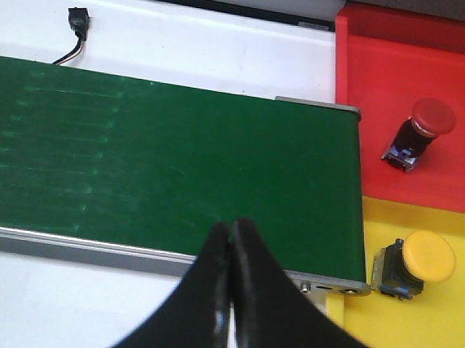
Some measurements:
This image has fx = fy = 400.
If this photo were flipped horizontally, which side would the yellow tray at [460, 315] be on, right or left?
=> left
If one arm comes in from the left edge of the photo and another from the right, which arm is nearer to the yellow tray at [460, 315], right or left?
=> right
